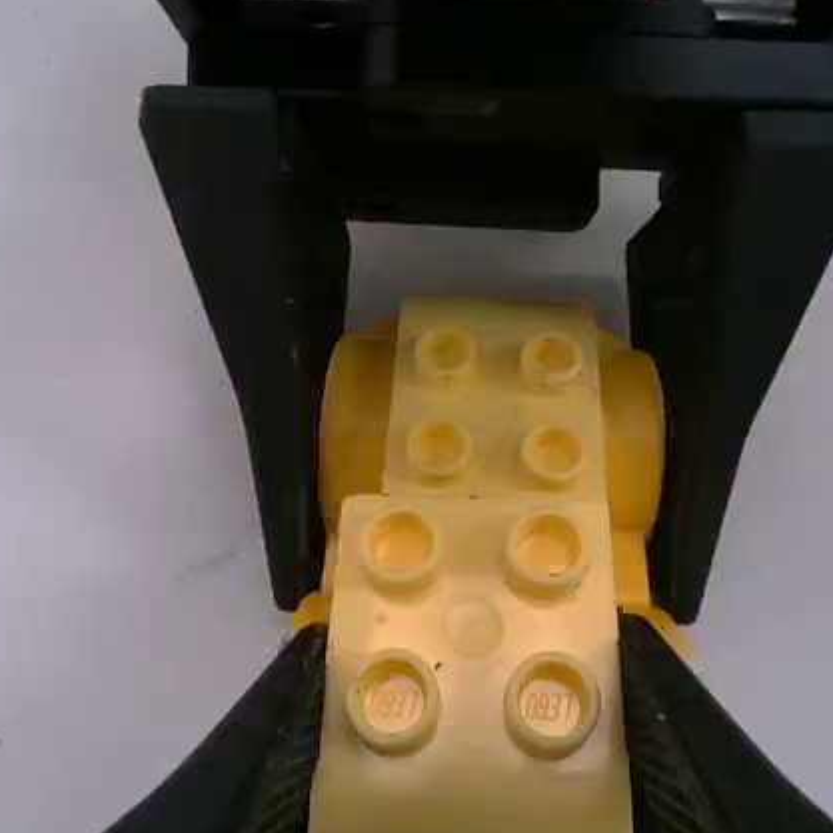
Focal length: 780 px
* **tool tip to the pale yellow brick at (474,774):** 1.8cm
